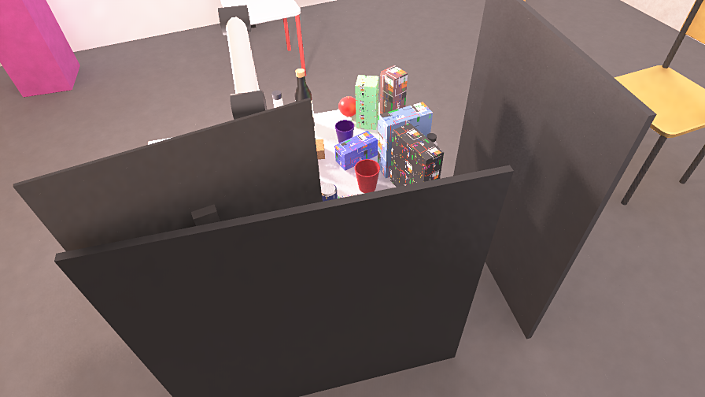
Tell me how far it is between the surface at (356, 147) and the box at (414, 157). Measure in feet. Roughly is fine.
1 foot
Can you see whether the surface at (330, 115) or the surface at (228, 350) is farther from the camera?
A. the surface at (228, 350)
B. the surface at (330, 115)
B
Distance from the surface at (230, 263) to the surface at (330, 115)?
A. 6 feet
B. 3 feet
B
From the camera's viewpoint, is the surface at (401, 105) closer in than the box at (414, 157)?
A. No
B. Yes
A
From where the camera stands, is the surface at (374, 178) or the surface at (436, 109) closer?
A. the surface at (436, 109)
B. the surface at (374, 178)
B
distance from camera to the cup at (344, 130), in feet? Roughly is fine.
5 feet
